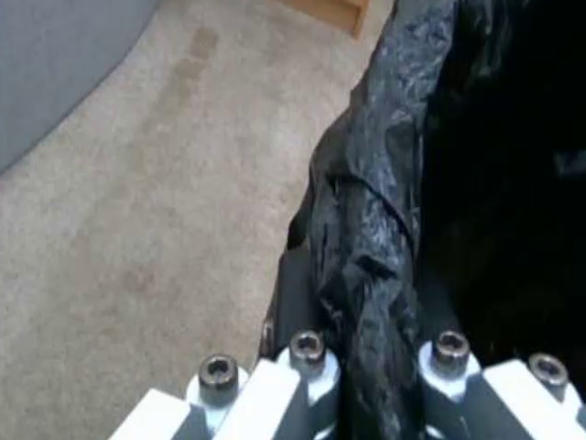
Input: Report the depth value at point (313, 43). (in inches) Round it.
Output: It's 38 in away.
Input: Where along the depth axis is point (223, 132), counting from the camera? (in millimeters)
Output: Roughly 727 mm.
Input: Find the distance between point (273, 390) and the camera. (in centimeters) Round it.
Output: 8 cm.
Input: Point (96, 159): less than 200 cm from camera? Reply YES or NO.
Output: YES.
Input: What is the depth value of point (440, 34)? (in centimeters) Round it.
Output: Roughly 13 cm.
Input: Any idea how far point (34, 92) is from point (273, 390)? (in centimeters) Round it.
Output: 59 cm
